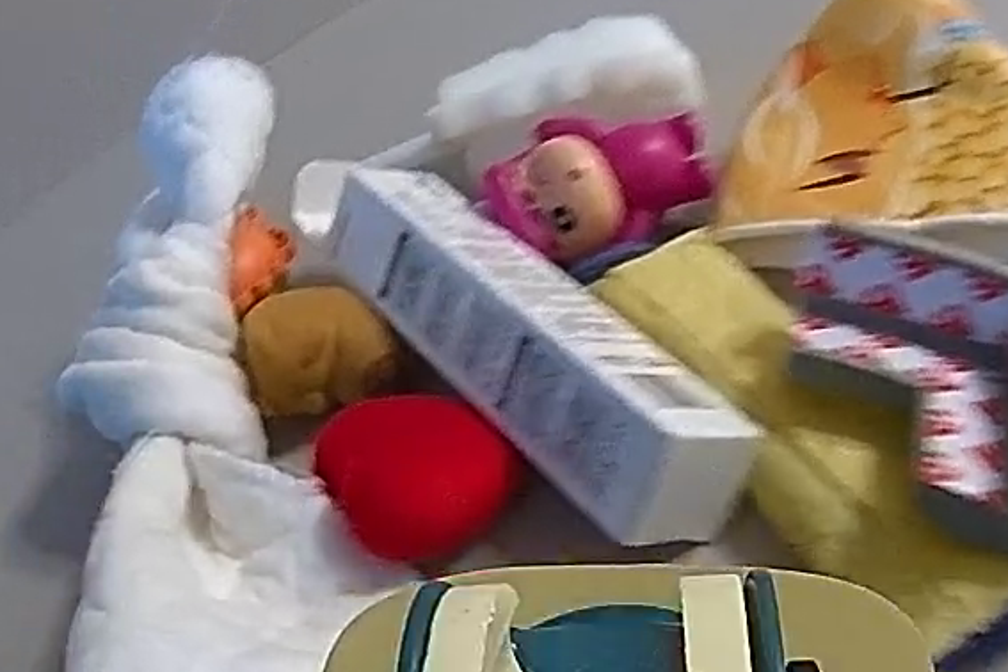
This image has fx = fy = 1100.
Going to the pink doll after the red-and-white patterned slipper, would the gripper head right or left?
Left.

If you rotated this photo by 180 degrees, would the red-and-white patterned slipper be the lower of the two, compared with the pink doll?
No.

